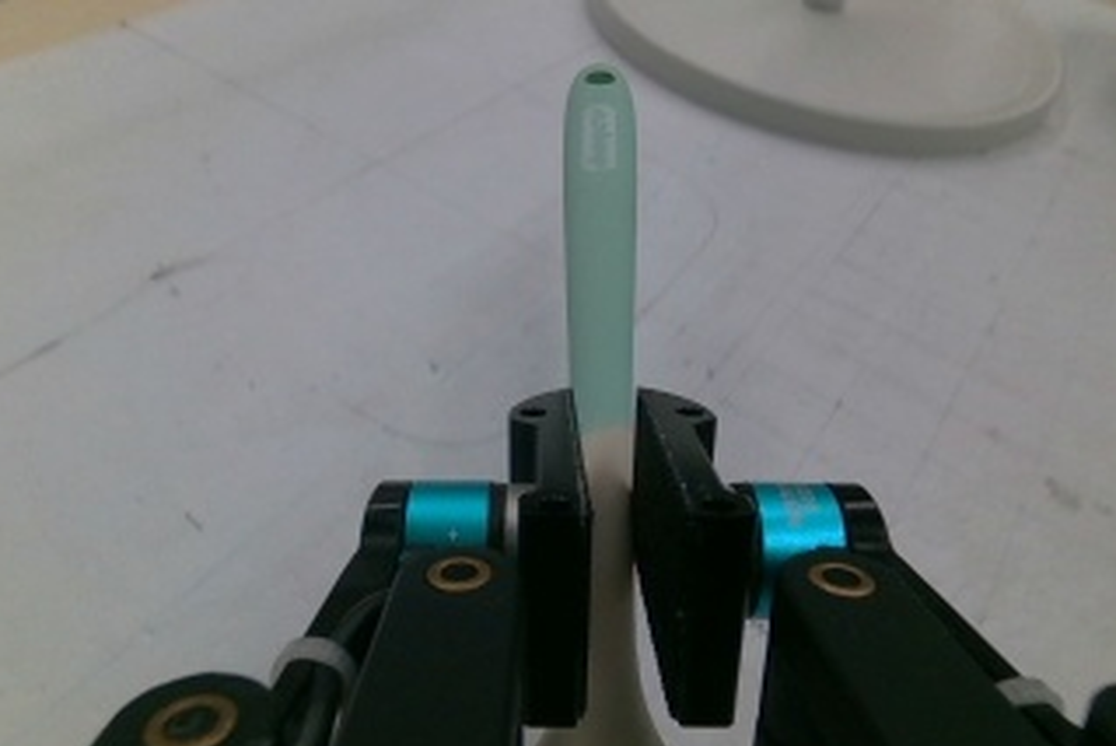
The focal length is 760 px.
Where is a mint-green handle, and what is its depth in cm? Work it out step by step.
Location: (599, 110)
Edge pixels: (568, 250), (634, 250)
Span in pixels = 634 - 568 = 66 px
Actual span ~ 1.1 cm
Depth = focal length * actual span / span in pixels = 760 * 1.1 / 66 = 12.7 cm
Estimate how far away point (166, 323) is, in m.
0.188
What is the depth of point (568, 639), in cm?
8.1
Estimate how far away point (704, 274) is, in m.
0.224
